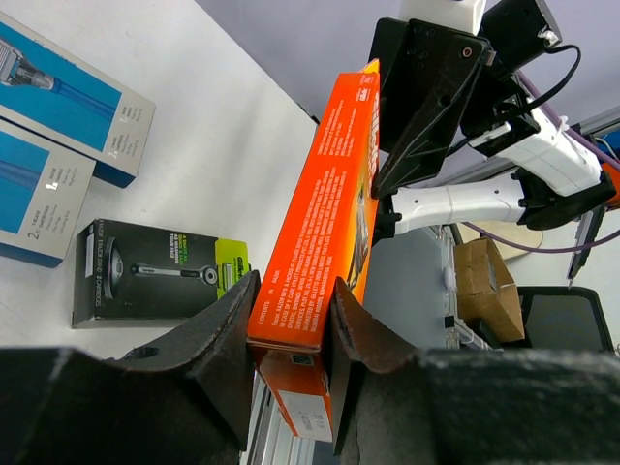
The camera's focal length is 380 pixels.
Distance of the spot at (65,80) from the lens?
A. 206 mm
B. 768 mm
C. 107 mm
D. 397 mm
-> D. 397 mm
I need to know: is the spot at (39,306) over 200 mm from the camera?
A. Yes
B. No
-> A. Yes
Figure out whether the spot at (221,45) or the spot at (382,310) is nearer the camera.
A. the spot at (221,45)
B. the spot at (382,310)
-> A. the spot at (221,45)
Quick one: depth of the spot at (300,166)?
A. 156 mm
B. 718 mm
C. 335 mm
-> B. 718 mm
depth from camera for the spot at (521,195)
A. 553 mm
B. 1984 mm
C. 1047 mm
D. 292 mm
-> A. 553 mm
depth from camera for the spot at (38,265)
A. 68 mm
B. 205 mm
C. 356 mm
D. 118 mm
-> C. 356 mm
